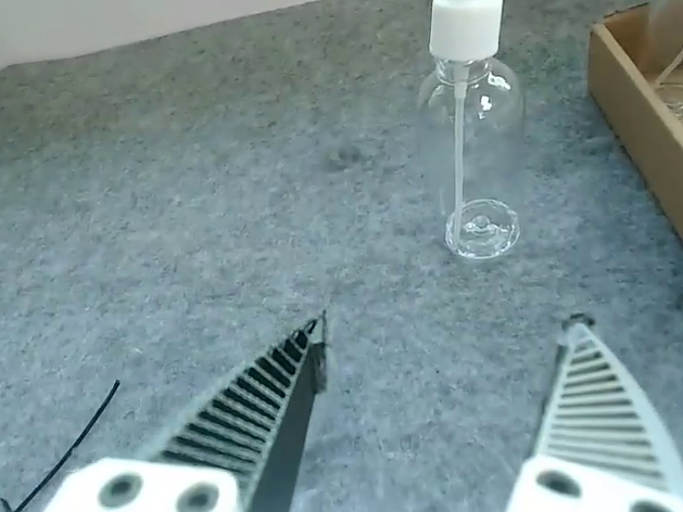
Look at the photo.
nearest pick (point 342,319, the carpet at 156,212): point 342,319
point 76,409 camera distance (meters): 0.258
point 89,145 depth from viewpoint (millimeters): 396
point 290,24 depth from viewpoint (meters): 0.414
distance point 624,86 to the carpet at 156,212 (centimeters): 28.1
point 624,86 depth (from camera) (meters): 0.238
